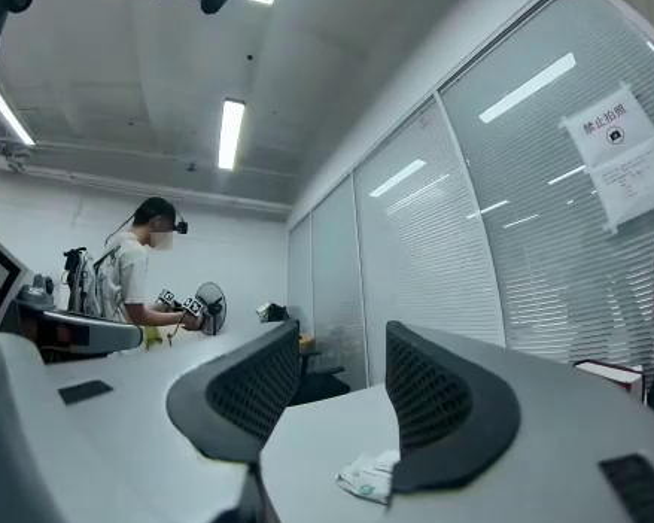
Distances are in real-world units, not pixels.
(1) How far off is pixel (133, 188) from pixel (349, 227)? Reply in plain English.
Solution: That's roughly 3.51m.
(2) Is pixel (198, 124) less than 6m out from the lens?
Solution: yes
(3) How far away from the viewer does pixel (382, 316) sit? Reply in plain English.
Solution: Around 1.67m.
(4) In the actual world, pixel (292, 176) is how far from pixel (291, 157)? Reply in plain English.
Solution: ~0.46m
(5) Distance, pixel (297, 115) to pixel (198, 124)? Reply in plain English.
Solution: About 1.59m, straight-line.
